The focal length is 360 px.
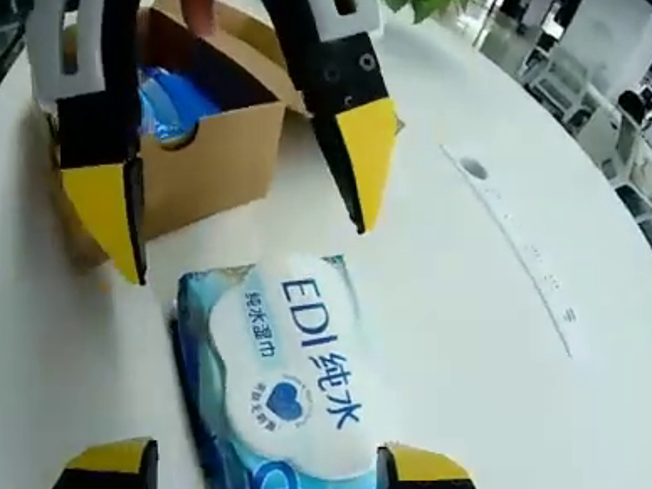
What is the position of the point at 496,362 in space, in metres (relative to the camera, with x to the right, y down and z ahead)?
(0.143, 0.091, 0.257)

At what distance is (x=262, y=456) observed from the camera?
0.117 meters

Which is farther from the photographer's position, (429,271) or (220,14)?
(220,14)

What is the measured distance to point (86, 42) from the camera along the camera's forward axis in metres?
0.074

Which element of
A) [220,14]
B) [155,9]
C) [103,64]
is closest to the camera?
[103,64]

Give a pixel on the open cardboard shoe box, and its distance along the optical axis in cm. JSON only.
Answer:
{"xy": [200, 143], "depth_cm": 19.8}

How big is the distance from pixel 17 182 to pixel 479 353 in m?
0.425

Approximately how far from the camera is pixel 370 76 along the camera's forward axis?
106mm

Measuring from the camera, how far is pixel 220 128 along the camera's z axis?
7.90 inches

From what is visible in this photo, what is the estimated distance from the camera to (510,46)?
4.089 m

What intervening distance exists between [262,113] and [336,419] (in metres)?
0.180

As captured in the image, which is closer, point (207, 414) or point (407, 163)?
point (207, 414)

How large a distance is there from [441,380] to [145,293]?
213 millimetres

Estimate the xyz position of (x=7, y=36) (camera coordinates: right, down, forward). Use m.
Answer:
(-1.881, -1.435, 1.260)

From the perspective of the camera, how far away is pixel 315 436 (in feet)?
0.408

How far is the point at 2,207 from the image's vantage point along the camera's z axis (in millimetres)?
209

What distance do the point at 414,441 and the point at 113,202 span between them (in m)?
0.214

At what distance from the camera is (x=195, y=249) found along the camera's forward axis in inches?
9.44
